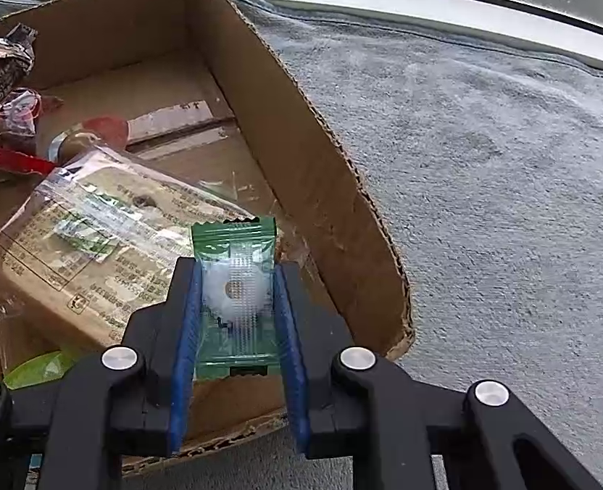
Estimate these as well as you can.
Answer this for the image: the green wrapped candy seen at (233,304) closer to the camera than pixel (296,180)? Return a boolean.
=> True
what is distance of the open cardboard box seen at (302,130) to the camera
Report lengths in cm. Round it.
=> 19 cm
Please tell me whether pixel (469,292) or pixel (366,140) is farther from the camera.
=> Pixel (366,140)
